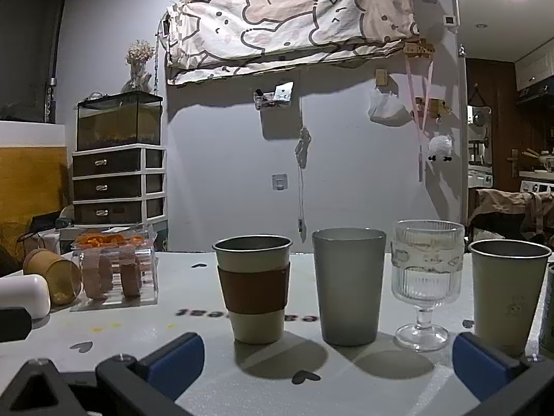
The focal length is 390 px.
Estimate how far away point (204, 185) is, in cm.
140.5
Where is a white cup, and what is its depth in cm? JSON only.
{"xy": [20, 295], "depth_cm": 37.2}
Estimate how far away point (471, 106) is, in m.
3.217
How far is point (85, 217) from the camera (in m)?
1.231
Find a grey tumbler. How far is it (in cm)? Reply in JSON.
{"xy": [349, 285], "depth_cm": 36.3}
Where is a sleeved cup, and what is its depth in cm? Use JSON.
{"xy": [253, 287], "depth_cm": 36.7}
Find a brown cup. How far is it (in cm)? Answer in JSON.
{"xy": [54, 274], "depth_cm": 44.8}
